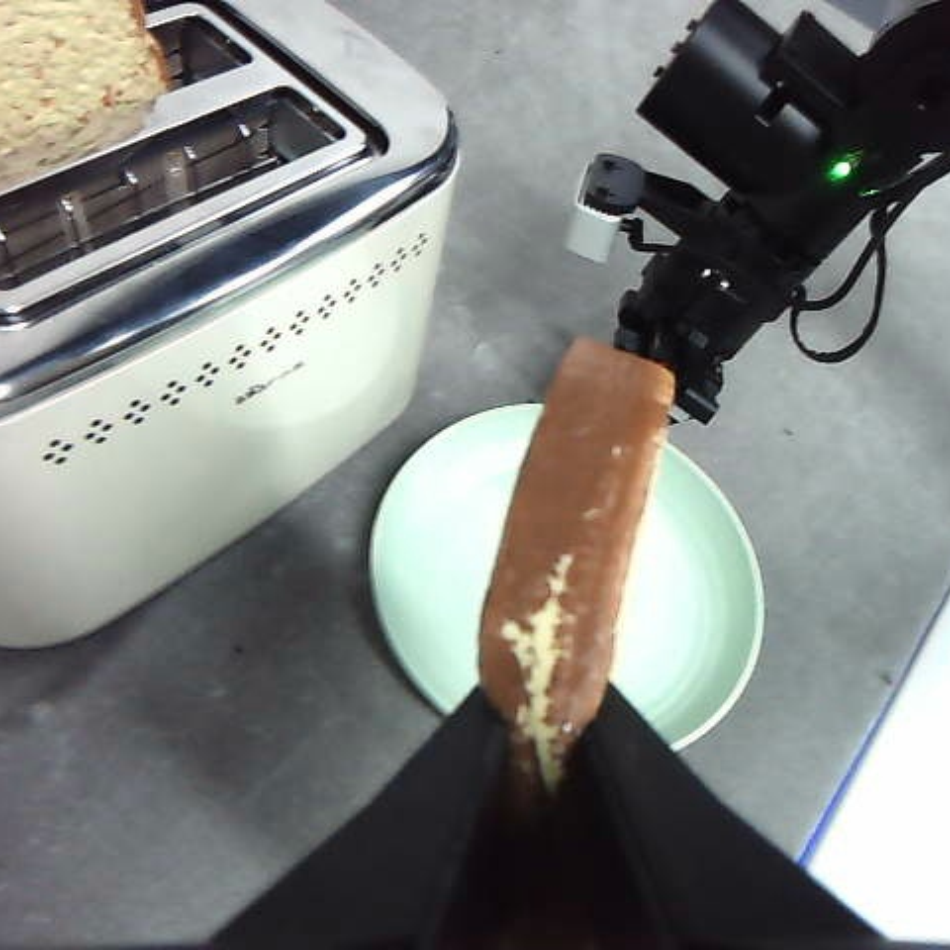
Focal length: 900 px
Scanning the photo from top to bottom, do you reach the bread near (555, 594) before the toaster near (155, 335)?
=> no
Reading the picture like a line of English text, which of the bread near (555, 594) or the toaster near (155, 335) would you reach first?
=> the toaster
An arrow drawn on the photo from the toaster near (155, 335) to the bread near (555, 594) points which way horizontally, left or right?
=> right
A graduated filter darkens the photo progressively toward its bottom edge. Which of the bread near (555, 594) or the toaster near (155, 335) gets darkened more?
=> the bread
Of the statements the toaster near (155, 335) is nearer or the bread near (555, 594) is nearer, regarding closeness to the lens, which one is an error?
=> the toaster is nearer
